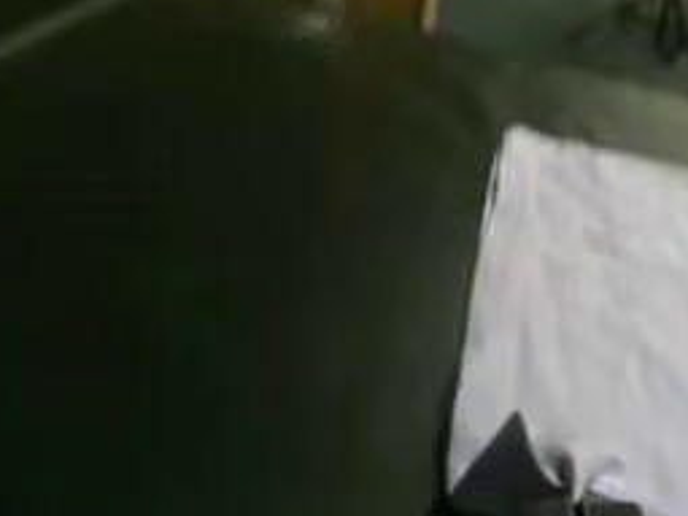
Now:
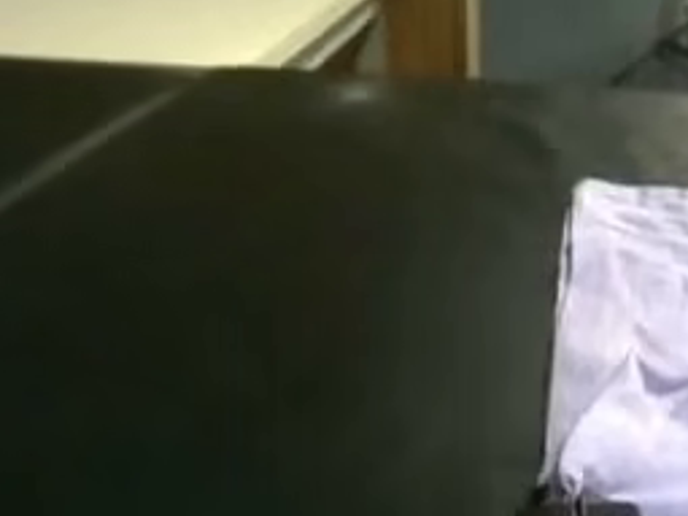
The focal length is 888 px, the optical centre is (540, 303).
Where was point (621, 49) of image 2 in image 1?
[581, 5]
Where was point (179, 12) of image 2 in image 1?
out of view
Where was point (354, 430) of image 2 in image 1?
[275, 338]
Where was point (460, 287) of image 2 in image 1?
[384, 227]
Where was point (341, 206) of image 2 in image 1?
[287, 133]
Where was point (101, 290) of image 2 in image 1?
[56, 174]
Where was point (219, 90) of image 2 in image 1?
out of view
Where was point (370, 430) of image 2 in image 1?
[289, 340]
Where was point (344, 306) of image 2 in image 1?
[278, 227]
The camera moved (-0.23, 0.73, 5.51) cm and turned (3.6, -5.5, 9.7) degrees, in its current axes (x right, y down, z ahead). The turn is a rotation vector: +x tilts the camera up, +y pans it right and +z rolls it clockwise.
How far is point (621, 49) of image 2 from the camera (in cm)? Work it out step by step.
Same point in image 1: (581, 5)
Lens distortion: small
Without the rotation = (581, 5) rotated by (-3.6, 5.5, -9.7) degrees = (619, 54)
Disparity in y = 54 − 49 = 5 px, too small to triangulate
Depth by eye ≈ 383.9 cm
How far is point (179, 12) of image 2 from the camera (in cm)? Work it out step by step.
Same point in image 1: out of view, so can't triangulate
Depth by eye ≈ 82.6 cm
